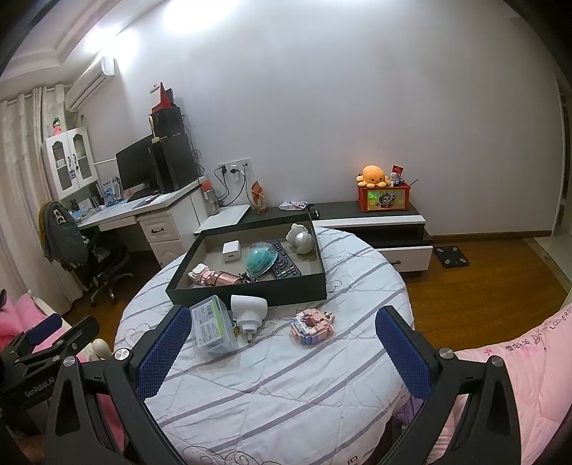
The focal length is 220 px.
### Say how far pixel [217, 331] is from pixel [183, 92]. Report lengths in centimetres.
Around 173.1 centimetres.

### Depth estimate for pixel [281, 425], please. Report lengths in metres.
Around 0.183 metres.

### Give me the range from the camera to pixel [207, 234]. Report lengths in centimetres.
Around 54.7 centimetres.

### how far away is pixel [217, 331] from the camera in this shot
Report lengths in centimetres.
Around 27.7 centimetres.

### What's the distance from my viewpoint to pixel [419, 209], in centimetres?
Around 143.3 centimetres.

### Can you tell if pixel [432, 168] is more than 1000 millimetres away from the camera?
Yep.

